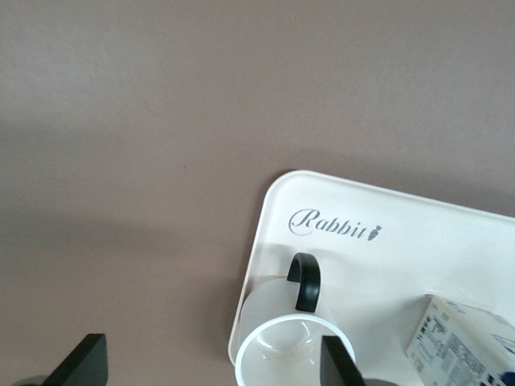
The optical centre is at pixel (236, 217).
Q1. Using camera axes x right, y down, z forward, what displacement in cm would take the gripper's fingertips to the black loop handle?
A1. (6.4, -1.8, 12.7)

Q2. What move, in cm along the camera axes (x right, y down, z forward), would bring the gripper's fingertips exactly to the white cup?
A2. (4.2, 1.3, 12.5)

